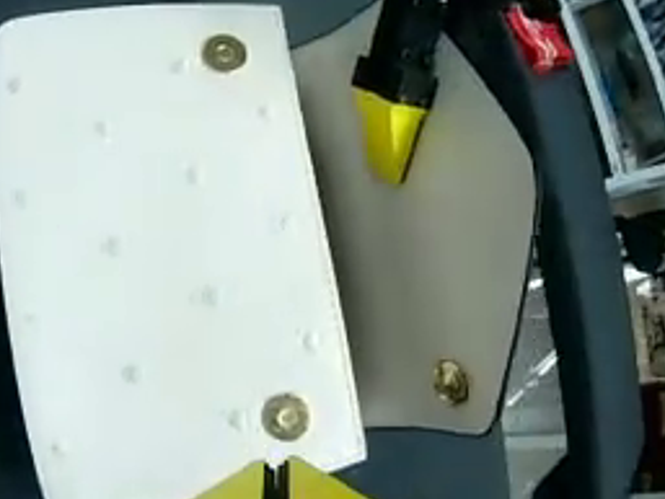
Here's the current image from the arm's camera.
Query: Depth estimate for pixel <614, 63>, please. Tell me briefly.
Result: That's 2.774 meters.
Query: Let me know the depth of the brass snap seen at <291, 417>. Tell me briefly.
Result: 0.199 meters.
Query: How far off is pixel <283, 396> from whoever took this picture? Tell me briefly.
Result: Estimated at 0.199 meters.
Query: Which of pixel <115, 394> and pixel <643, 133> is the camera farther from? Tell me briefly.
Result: Pixel <643, 133> is further.
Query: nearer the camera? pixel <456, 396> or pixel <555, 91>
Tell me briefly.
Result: It looks like pixel <456, 396> is nearer.
